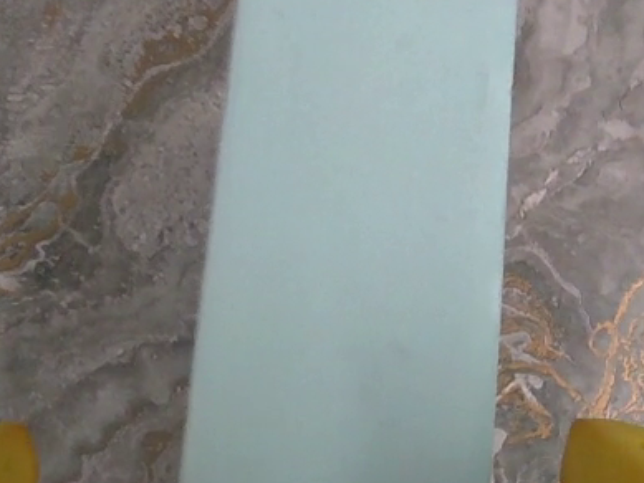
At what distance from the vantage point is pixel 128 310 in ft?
0.64

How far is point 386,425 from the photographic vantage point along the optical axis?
8.5 cm

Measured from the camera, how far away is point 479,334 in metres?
0.09

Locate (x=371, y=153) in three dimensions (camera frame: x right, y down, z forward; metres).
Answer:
(0.007, -0.012, 0.089)

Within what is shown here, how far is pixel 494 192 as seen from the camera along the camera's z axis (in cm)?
8.7

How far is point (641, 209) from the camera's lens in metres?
0.19

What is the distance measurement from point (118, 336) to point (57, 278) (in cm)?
2.7

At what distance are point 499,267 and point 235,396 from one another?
0.04 metres

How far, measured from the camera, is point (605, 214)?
18.9 centimetres

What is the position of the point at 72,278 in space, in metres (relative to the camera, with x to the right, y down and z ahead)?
(-0.077, 0.011, 0.196)

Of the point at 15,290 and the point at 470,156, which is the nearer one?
the point at 470,156

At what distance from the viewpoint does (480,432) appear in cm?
8.4

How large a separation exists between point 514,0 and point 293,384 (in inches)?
2.38

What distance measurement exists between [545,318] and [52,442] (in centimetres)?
14.9

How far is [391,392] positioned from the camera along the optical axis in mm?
86

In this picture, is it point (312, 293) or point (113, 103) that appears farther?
point (113, 103)
